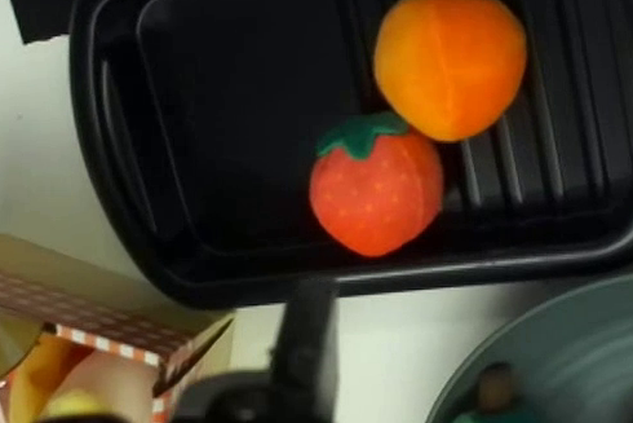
I need the width of the strawberry toy. Round it. approximately 5 cm
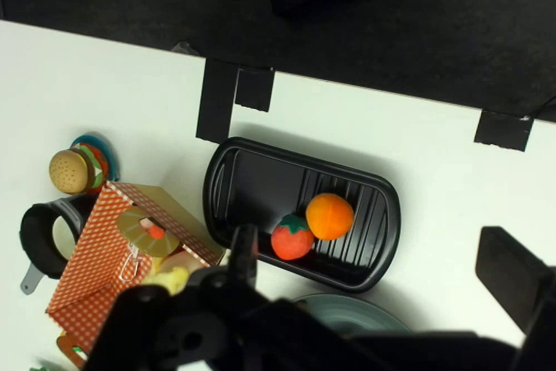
I need the width of the orange ball near (330, 213). Round it. approximately 5 cm
